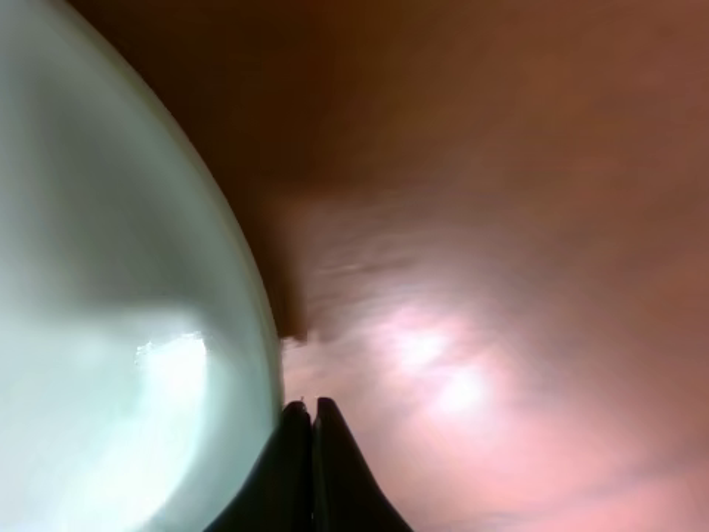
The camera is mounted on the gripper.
**Estimate how far from the lens the spot at (483, 30) is. Give it in metres.**
~0.088 meters

**From where this photo was taken, how far away is the spot at (421, 149) (metres)?**
~0.096 meters

**How far do you reckon the spot at (321, 234) is from the spot at (37, 216) (metres)?**
~0.059 meters

**How far is the spot at (421, 149) from the spot at (483, 30) (metres)?**
~0.023 meters

**Work out how far the spot at (374, 124) is from the spot at (188, 136). Give it in metres.**
~0.036 meters

**How much distance separates the camera from the spot at (686, 222) (metres)?**
~0.108 meters

**Tell me how far into the scene the spot at (321, 234) sits, measured from the camera. Give it in metres.**
~0.100 meters

**At what distance from the camera does the spot at (188, 136) appear (metres)?**
~0.089 meters

